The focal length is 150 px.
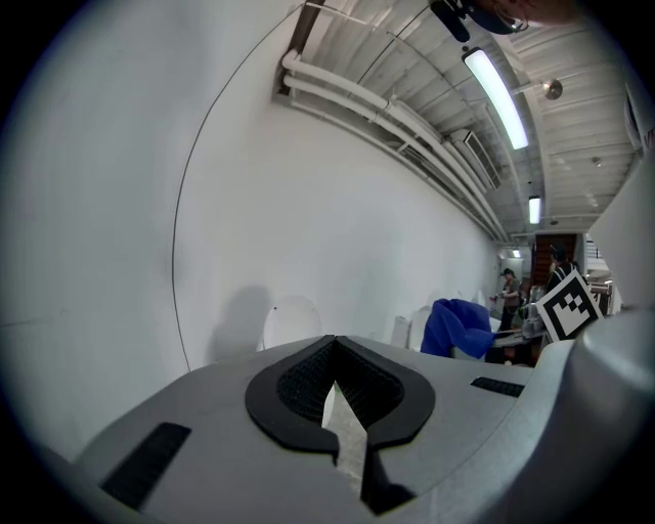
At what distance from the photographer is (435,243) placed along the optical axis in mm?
1993

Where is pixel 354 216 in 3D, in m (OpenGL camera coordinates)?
(0.224, 0.421, -1.435)

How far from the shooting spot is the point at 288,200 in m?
1.184

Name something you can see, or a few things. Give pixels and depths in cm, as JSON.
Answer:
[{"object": "cloth", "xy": [455, 329], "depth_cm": 13.9}, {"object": "lid", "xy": [292, 322], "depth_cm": 96.4}]

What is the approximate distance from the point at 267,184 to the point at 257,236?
1.401 ft

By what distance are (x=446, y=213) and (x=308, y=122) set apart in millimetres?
2360

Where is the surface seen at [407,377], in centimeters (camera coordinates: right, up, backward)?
(3.4, -5.3, -5.6)

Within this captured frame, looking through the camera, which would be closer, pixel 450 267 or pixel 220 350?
pixel 220 350

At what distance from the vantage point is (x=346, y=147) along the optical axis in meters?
1.357

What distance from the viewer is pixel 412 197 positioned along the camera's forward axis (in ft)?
5.782

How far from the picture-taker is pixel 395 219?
1.651 meters

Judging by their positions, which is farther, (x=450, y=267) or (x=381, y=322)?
(x=450, y=267)

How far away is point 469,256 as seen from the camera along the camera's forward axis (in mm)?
2561

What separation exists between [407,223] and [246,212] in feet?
5.616

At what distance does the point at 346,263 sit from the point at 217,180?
129.0cm

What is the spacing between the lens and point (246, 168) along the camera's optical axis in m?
1.024

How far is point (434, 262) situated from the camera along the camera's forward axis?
2004 millimetres

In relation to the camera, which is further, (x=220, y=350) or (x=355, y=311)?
(x=355, y=311)
